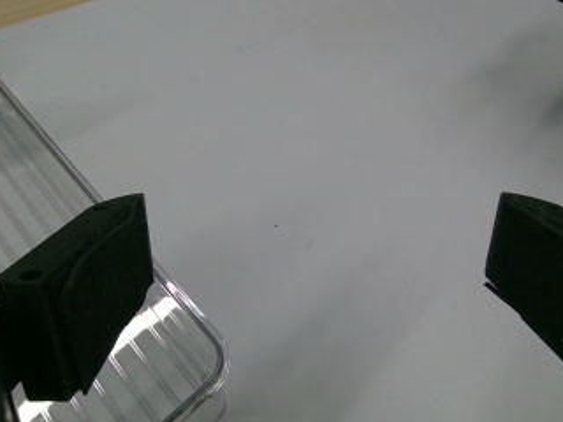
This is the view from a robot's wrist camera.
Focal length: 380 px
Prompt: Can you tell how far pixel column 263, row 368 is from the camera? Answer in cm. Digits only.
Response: 18

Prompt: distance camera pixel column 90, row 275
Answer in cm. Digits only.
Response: 7

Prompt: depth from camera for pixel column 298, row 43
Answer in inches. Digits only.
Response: 13

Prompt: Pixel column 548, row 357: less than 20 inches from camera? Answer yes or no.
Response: yes

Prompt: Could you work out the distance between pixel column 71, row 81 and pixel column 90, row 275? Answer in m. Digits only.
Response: 0.26

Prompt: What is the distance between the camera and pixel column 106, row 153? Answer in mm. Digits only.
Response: 243

